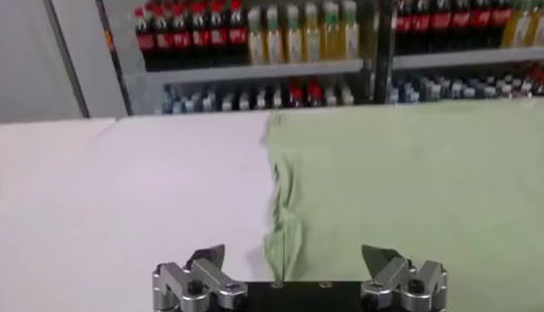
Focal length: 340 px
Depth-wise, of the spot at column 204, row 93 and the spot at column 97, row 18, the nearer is the spot at column 204, row 93.
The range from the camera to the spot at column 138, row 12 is four feet.
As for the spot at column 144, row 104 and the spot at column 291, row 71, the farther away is the spot at column 144, row 104.
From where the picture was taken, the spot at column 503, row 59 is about four feet away.
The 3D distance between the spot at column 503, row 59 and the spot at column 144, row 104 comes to five feet.
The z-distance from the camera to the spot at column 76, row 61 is six feet.
